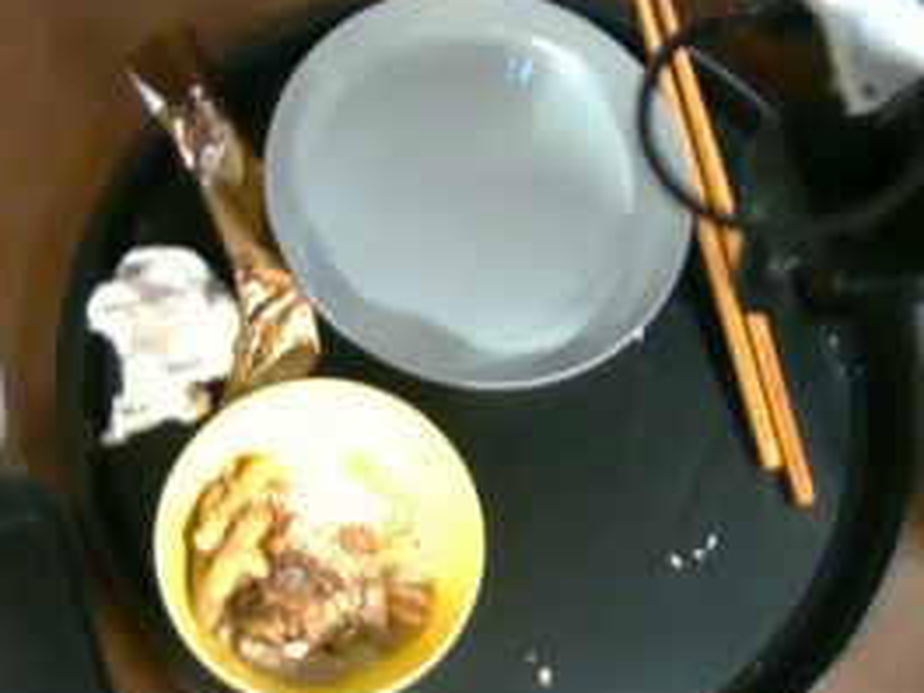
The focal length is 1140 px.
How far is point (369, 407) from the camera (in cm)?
43.7
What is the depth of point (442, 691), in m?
0.453
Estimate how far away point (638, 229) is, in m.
0.512
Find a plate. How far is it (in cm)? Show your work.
Position in the image: (477, 232)
Endpoints: (284, 251), (634, 138)
Size in pixels = √((634 − 284)² + (251 − 138)²) = 368 px
Real size ≈ 17.0 cm
Distance from the camera = focal length × real size / size in pixels = 1140 × 17.0 / 368 = 52.7 cm
